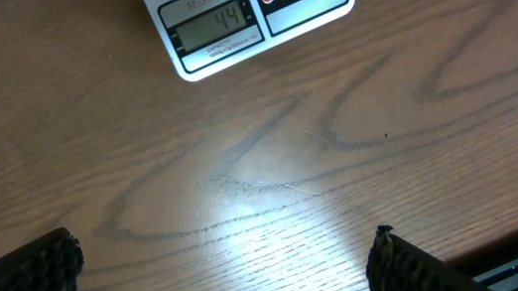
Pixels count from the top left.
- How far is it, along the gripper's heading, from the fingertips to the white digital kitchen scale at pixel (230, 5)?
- About 7.7in, forward only.
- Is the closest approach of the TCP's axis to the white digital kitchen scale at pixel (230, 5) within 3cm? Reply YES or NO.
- NO
